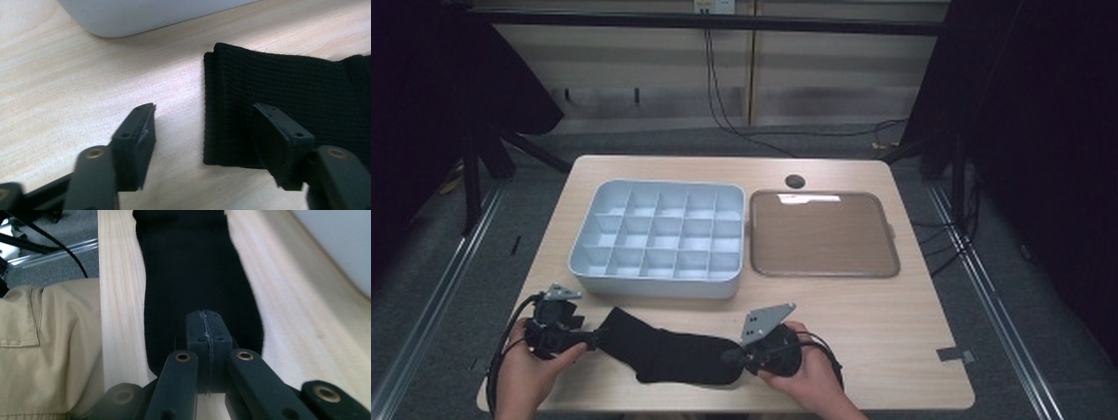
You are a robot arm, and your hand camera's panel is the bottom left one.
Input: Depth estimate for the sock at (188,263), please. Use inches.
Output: 6.5 in.
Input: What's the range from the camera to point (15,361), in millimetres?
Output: 235 mm.
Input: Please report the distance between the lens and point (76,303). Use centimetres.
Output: 27.2 cm.
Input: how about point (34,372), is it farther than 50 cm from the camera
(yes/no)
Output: No.
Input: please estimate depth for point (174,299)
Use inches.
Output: 5.5 in.
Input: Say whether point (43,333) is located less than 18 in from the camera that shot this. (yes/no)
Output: Yes.
